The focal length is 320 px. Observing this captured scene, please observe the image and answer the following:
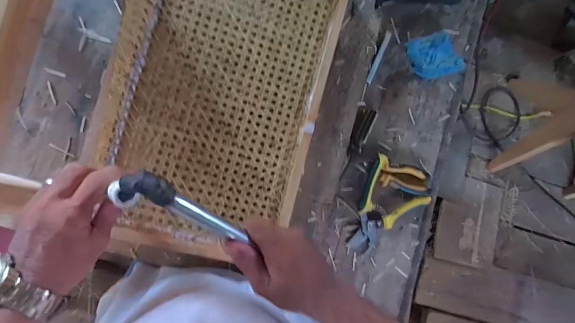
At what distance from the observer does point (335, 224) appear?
616mm

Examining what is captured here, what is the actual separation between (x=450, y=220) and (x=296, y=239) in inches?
50.73

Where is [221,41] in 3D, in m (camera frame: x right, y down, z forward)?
(-0.100, -0.180, 0.475)

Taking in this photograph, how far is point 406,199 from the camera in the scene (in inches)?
25.53

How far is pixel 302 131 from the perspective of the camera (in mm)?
500

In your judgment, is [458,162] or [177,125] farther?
[458,162]

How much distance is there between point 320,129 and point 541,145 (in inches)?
35.46

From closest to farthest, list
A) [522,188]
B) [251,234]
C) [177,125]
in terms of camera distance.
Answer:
1. [251,234]
2. [177,125]
3. [522,188]

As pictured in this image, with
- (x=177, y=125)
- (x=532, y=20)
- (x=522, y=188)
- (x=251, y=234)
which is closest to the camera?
(x=251, y=234)

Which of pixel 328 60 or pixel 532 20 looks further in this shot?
pixel 532 20

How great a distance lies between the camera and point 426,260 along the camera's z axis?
1474 millimetres

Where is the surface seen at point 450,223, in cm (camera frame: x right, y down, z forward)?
(72.1, 27.3, 140.3)

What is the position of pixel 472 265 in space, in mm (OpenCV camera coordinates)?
(866, 487, 1486)

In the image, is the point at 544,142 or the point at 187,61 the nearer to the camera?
the point at 187,61

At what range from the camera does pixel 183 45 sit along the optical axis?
46.3 centimetres

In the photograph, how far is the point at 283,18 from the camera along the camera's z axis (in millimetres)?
492

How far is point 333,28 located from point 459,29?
1.030 feet

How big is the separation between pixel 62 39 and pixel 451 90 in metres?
0.725

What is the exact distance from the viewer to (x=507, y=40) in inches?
48.69

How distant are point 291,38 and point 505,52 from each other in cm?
115.5

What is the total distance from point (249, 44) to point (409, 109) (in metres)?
0.349

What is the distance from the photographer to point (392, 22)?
61.8 cm

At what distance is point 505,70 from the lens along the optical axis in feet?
4.098
